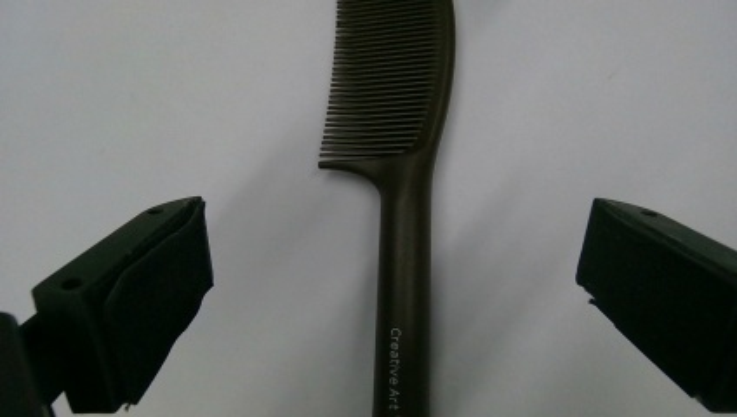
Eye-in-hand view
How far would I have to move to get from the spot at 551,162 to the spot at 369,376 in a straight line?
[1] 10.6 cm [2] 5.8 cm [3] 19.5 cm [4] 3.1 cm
[1]

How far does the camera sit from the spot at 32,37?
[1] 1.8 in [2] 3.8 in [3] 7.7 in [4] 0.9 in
[3]

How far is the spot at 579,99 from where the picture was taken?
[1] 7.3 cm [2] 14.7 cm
[2]

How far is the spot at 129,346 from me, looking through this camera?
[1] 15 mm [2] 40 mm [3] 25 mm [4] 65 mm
[4]

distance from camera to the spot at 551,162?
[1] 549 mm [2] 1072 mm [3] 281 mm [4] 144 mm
[4]

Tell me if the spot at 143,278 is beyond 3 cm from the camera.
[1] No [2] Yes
[2]

